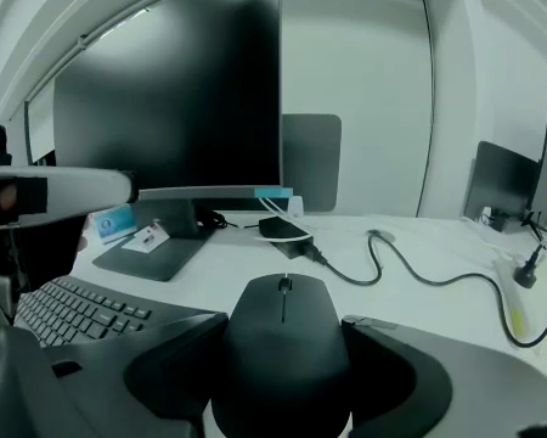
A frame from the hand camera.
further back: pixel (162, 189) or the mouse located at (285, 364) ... pixel (162, 189)
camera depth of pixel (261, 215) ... 0.49 meters
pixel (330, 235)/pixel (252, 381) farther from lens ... pixel (330, 235)
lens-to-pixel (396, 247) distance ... 0.31 meters
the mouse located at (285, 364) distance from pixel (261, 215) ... 0.43 meters
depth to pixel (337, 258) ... 0.29 meters
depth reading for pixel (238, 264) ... 0.29 meters
